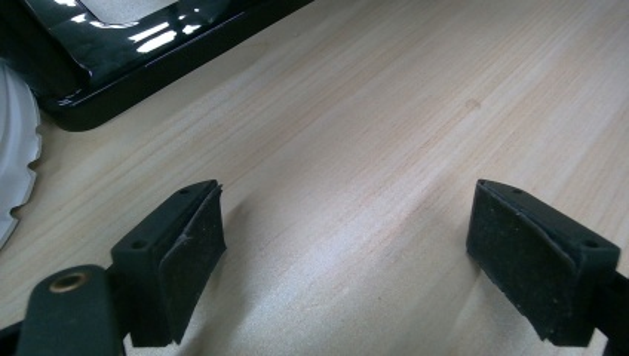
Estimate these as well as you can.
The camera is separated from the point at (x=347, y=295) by 9.6 cm.
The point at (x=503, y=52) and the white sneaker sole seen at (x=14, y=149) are 19.4 cm apart.
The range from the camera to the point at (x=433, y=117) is 12.8 cm.
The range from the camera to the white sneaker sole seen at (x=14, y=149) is 10.3 cm.
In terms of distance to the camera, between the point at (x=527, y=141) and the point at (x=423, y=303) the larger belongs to the point at (x=527, y=141).
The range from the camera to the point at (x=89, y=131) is 12.3 cm.
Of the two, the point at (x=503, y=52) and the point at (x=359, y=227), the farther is the point at (x=503, y=52).
